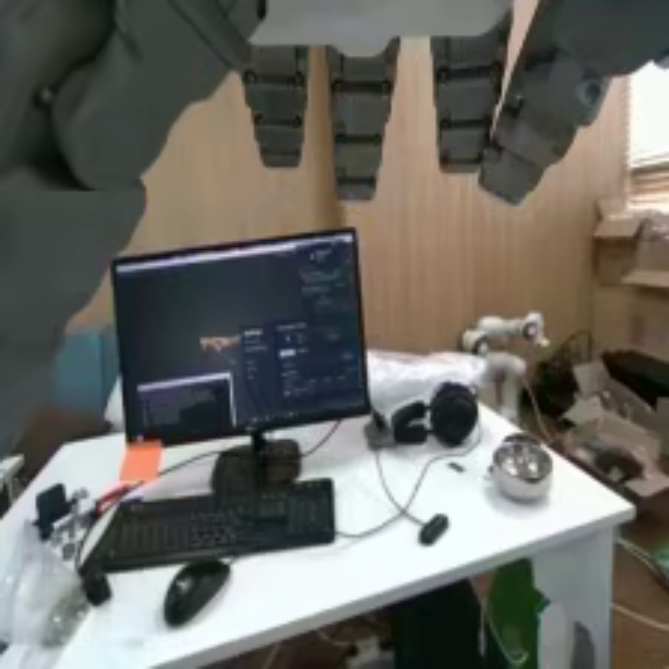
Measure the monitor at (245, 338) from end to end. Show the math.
Physical size: about 53.5 cm
Opposite edges: (120, 354), (363, 324)
Size in the image = sqrt((363 - 120)^2 + (354 - 324)^2) = 245 px
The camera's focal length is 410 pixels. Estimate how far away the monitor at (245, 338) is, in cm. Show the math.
Distance from the camera = focal length * physical size / size in the image = 410 * 53.5 / 245 = 89.5 cm
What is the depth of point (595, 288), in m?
3.223
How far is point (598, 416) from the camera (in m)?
2.167
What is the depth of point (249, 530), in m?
0.744
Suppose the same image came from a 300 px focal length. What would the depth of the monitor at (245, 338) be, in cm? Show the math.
Distance from the camera = focal length * physical size / size in the image = 300 * 53.5 / 245 = 65.5 cm
